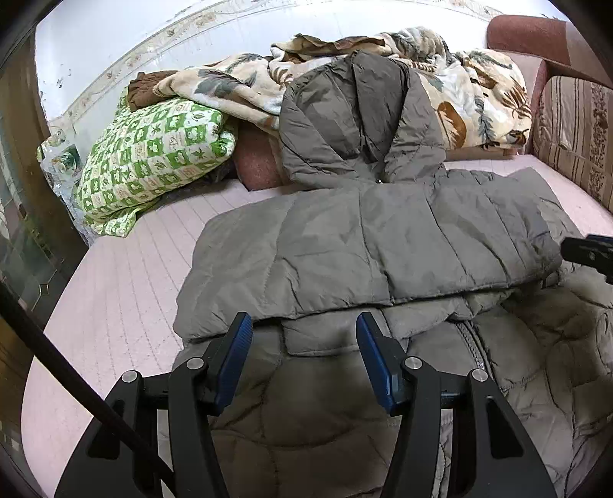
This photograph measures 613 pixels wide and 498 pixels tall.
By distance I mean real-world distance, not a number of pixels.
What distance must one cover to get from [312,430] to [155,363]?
18.7cm

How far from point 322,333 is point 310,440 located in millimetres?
72

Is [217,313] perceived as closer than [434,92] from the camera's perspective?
Yes

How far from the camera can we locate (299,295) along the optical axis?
0.153 metres

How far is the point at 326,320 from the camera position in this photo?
15.2 centimetres

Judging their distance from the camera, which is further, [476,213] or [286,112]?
[286,112]

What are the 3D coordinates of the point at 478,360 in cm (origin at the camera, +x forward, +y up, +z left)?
(12.2, -7.5, -12.4)

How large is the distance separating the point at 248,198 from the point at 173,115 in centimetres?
24.0

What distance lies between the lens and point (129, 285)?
0.311 meters

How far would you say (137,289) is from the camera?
0.984ft

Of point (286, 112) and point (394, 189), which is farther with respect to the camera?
point (286, 112)

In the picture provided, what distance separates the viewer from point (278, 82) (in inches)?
15.58

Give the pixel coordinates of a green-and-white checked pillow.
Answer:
(153, 161)

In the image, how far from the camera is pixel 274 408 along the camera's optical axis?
129 millimetres

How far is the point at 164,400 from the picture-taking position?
5.8 cm

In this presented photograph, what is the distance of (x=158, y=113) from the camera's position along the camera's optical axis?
357mm

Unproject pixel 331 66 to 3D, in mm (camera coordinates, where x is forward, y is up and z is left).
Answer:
(314, 330, -45)

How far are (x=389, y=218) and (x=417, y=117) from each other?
0.831 ft
